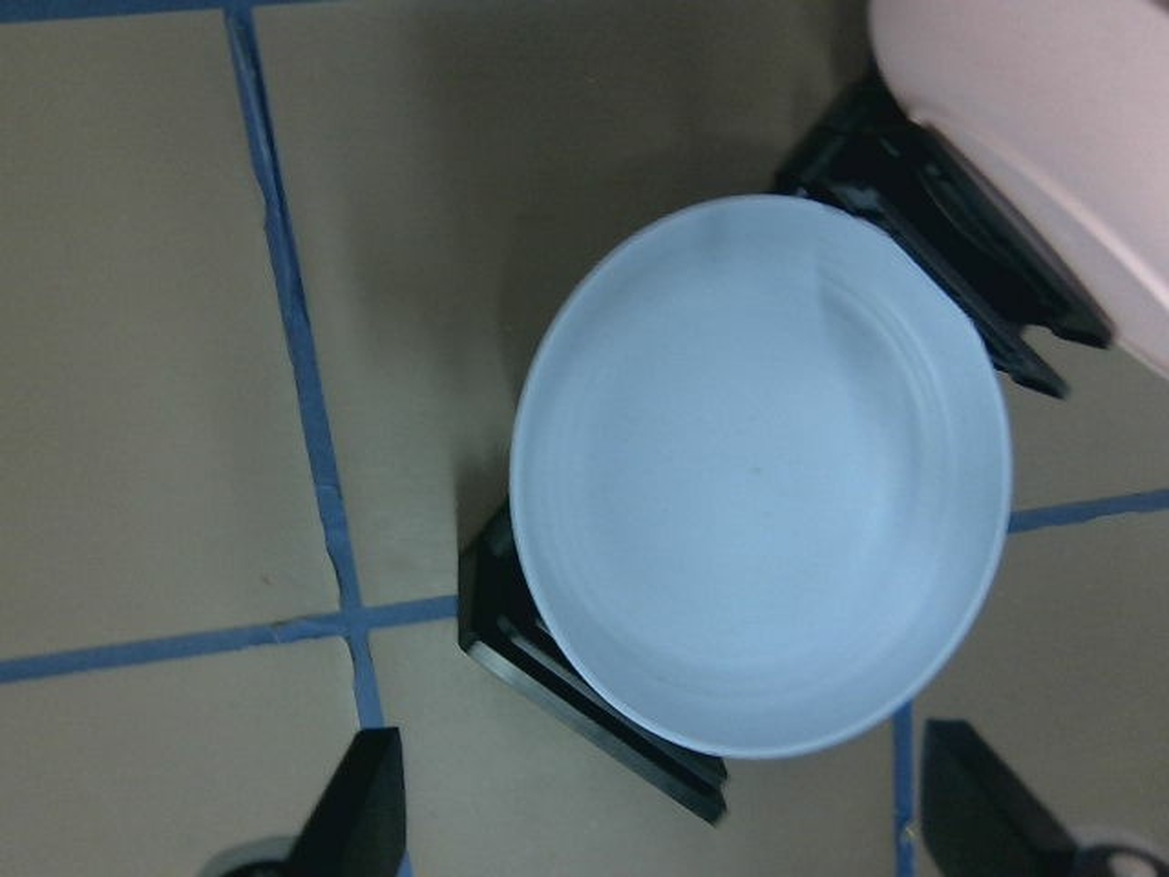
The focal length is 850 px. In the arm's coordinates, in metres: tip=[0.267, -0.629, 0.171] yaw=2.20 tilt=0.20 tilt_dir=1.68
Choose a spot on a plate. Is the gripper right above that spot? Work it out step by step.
Plate: pixel (760, 443)
Spot straight below the gripper: (557, 521)
Error right in the image ≈ 0.085 m
Error up in the image ≈ 0.018 m
Image right, in the arm's axes = (cos(yaw), sin(yaw)) = (cos(2.20), sin(2.20)) = (-0.589, 0.808)
Image up, in the arm's axes = (-sin(yaw), cos(yaw)) = (-0.808, -0.589)
Move = error right × image right + error up × image up = 0.085 × (-0.589, 0.808) + 0.018 × (-0.808, -0.589) = (-0.065, 0.058) m
Goal = tip + move = (0.267, -0.629) + (-0.065, 0.058) = (0.202, -0.571) m
Distance to move = √((-0.065)² + 0.058²) = 0.087 m
Lined up (within 0.02 m)? 0.087 ≥ 0.02, so no
